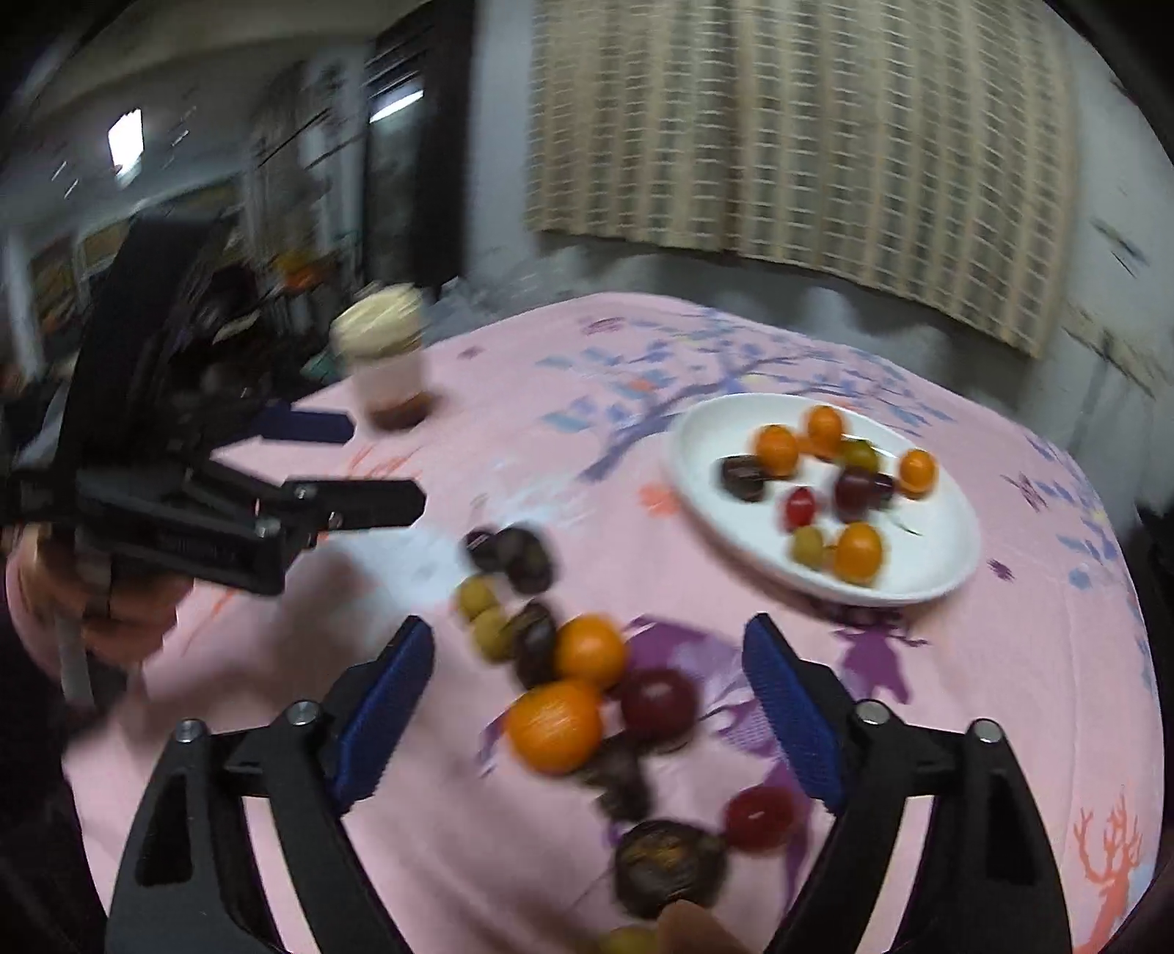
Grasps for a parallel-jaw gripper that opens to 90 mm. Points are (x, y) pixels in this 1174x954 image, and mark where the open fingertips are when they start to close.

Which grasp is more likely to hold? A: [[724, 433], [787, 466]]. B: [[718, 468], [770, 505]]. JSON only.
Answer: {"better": "B", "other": "finger_hits_object"}

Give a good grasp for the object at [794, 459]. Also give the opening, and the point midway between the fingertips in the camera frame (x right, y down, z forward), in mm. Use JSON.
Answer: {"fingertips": [[738, 448], [806, 484]], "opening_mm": 64, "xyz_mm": [143, -27, 337]}

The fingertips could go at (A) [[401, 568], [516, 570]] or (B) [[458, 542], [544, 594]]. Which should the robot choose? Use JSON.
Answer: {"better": "B", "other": "finger_hits_object"}

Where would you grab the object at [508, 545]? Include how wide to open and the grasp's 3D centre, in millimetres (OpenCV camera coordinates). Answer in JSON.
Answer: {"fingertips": [[443, 544], [573, 582]], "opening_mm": 86, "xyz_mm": [-50, 36, 258]}

